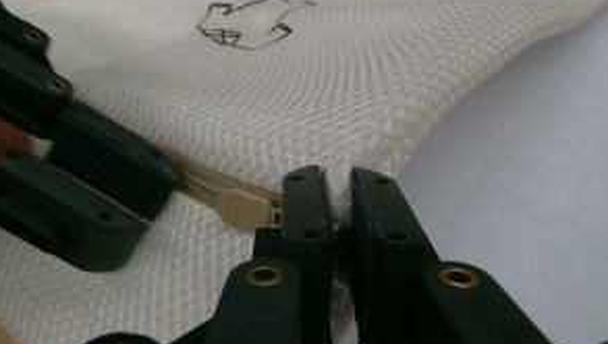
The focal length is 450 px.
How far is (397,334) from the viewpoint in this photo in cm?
7.7

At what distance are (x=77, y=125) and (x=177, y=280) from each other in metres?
0.050

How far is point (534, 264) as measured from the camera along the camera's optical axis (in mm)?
164

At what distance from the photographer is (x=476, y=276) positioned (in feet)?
0.225

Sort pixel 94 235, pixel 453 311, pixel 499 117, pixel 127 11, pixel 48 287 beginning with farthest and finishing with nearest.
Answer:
pixel 127 11, pixel 499 117, pixel 48 287, pixel 94 235, pixel 453 311

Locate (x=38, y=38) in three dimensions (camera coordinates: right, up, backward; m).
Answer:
(-0.081, 0.041, -0.137)

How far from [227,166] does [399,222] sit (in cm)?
5.8

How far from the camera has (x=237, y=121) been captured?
13.0 centimetres

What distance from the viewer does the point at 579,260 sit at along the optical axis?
0.543 feet

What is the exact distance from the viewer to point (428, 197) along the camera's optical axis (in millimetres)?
183

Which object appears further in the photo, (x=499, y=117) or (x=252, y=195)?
(x=499, y=117)

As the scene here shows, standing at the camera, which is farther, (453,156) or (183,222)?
(453,156)

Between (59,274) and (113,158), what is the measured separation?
0.035 metres

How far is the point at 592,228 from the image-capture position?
0.173 metres

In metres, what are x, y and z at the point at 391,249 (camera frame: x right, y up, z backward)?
(0.014, -0.013, -0.074)

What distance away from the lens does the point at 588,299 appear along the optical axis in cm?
15.6

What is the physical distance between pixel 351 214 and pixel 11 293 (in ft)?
0.329

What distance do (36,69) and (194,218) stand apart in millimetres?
59

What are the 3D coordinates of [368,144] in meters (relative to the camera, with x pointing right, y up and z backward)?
(0.016, 0.007, -0.110)

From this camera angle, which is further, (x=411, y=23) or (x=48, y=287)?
(x=411, y=23)

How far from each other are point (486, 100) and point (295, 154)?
0.140 m

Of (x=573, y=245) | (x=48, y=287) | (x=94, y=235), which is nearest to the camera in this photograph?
(x=94, y=235)

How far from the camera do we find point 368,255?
0.079 meters
